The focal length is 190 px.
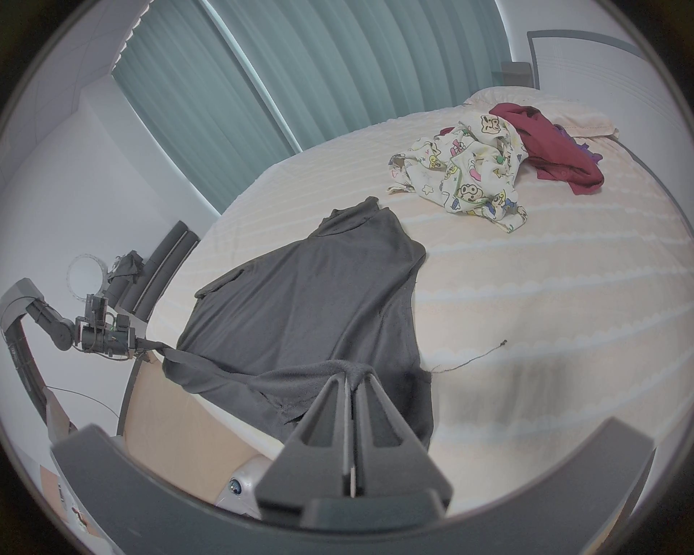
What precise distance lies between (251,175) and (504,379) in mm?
2281

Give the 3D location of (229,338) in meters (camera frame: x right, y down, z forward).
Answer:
(-0.230, 0.119, 0.322)

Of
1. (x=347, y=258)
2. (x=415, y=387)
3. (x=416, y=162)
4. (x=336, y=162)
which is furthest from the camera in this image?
(x=336, y=162)

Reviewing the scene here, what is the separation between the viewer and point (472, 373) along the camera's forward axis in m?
0.157

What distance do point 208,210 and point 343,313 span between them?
9.158 ft

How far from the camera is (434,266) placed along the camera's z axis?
24.8cm

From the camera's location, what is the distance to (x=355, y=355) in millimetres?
217

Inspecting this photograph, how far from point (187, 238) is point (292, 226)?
7.472ft

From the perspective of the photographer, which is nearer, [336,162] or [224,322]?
[224,322]

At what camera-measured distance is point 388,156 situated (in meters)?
0.534

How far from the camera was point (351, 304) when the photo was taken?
263 mm

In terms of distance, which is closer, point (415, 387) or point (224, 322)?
point (415, 387)

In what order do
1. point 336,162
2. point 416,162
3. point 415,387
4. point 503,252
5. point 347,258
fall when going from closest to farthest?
point 415,387 < point 503,252 < point 347,258 < point 416,162 < point 336,162

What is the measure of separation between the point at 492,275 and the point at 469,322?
0.073m

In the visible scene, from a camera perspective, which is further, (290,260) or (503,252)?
(290,260)

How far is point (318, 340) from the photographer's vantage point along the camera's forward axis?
24.8cm

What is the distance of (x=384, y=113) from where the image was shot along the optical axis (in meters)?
1.084

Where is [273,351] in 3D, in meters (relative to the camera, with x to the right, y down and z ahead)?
(-0.111, 0.113, 0.264)

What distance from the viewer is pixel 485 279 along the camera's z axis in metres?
0.206

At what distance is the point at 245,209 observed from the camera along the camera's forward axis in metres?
0.837

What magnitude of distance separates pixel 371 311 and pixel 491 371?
6.07 inches

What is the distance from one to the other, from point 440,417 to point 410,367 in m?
0.062

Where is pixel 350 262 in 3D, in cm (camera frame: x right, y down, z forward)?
(0.7, -2.5, 30.7)
